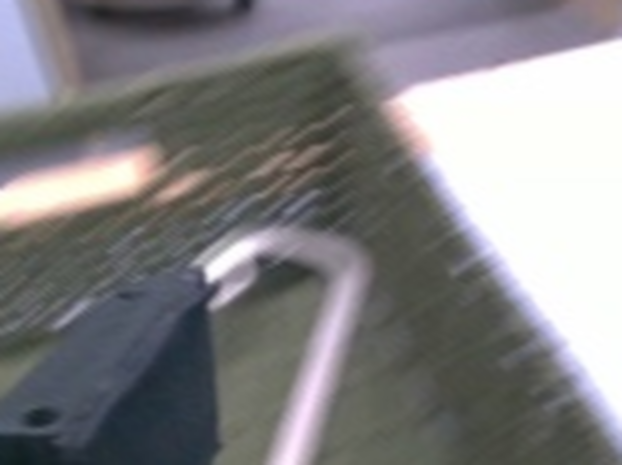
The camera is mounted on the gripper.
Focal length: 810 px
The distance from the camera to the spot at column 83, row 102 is 13 inches.
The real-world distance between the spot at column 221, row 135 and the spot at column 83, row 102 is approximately 2 inches.
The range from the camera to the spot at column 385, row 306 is 14 inches.
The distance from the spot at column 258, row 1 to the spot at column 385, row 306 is 69 inches.
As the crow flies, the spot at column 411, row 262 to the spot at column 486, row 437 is 3 inches.
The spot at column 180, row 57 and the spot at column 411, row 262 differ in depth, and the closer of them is the spot at column 411, row 262.
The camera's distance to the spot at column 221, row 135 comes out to 14 inches.
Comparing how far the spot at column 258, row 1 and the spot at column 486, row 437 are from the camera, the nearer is the spot at column 486, row 437.
